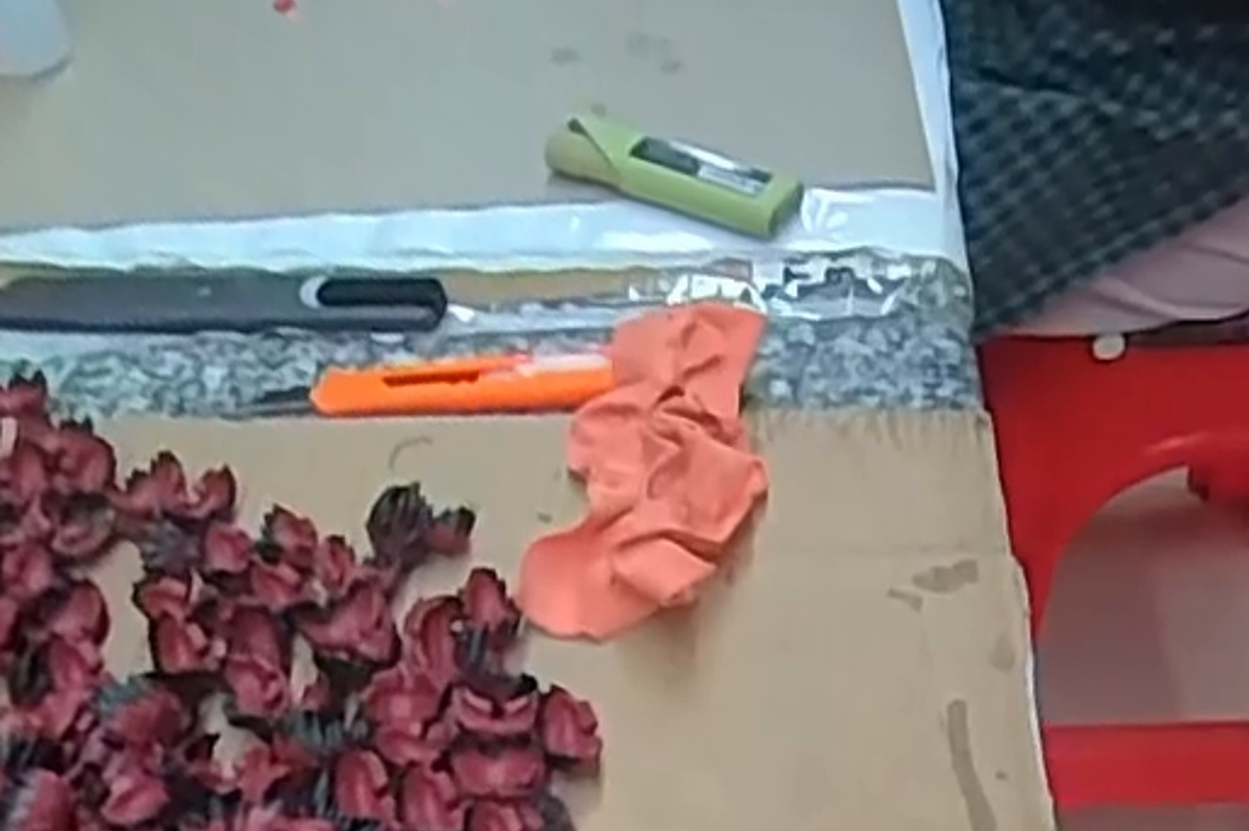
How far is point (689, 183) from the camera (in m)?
0.44
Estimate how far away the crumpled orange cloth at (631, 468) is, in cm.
35.9
